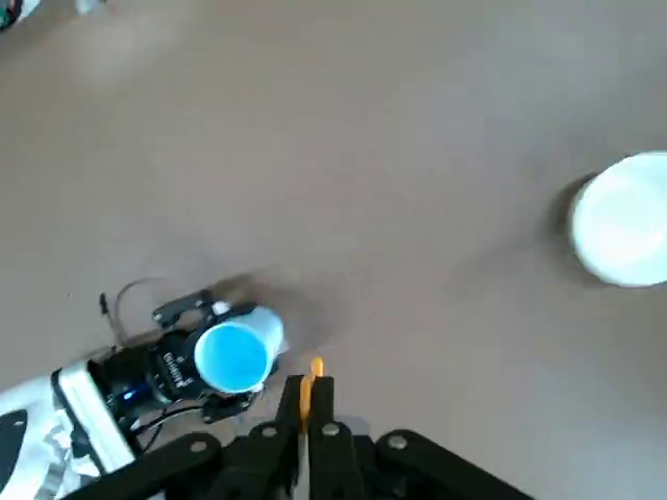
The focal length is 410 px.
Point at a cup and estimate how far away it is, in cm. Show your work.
Location: (237, 351)
Opposite edges: (228, 320), (259, 388)
Size in pixels = sqrt((259 - 228)^2 + (388 - 320)^2) = 75 px
True size ≈ 7.4 cm
Depth = focal length * true size / size in pixels = 410 * 7.4 / 75 = 40.5 cm
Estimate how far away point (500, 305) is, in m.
0.440
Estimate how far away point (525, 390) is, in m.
0.453
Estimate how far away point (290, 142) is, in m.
0.443
